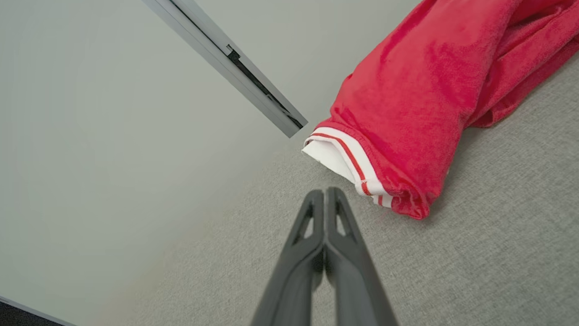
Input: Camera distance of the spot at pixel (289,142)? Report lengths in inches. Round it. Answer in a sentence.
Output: From the lens, the spot at pixel (289,142) is about 16 in away.
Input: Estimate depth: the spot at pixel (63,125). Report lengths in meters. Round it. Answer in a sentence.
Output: Measured from the camera, the spot at pixel (63,125) is 0.57 m away.
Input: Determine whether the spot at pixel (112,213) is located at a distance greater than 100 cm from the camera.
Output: No
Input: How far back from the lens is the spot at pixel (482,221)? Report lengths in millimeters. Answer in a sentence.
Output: The range from the camera to the spot at pixel (482,221) is 169 mm.
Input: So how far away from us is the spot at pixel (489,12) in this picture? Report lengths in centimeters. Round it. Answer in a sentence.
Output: Along the camera's viewing axis, the spot at pixel (489,12) is 18 cm out.
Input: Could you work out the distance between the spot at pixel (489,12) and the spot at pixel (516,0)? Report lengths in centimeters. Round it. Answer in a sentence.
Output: In the real scene, the spot at pixel (489,12) and the spot at pixel (516,0) are separated by 2 cm, point to point.
